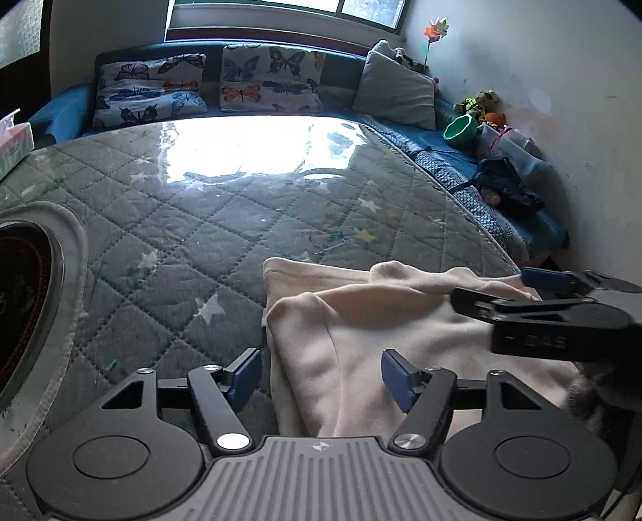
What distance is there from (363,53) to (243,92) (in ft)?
4.40

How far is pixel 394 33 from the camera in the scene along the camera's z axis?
2.27m

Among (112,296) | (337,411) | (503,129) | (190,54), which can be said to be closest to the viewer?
(337,411)

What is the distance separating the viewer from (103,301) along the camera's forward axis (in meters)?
0.18

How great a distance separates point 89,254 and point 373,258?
25.3 centimetres

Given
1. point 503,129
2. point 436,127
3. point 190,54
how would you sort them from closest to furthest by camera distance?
point 190,54 → point 503,129 → point 436,127

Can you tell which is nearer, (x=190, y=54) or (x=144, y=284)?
(x=144, y=284)

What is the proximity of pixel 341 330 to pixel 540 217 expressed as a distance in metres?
1.61

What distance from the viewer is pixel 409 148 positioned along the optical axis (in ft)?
5.00

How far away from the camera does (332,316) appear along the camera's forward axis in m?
0.19

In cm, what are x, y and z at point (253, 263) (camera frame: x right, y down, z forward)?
(-5.2, 0.2, 23.3)

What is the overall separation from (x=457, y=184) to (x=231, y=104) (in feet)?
3.92

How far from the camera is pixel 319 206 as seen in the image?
310 mm

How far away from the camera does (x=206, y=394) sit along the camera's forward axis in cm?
7.8

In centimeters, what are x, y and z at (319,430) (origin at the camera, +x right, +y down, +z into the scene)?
(-0.1, 8.5, 13.4)

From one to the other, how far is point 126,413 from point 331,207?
277 mm

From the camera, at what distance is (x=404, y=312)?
0.21m

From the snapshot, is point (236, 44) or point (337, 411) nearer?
point (337, 411)

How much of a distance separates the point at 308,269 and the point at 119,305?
0.14 m

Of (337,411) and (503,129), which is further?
(503,129)

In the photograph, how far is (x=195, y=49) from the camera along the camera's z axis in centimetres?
125.9

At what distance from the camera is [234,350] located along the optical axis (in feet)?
0.58

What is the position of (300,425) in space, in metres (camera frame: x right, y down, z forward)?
(-0.011, 0.089, 0.146)
